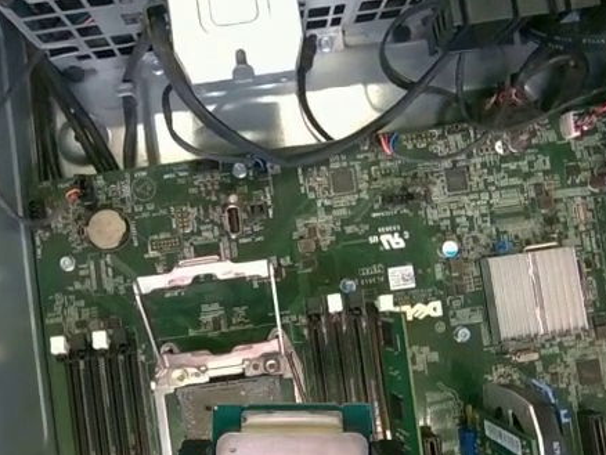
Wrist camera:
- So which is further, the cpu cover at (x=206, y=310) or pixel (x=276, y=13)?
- the cpu cover at (x=206, y=310)
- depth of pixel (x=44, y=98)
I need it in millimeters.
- 292 millimeters
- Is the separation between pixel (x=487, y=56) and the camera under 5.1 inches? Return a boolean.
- false
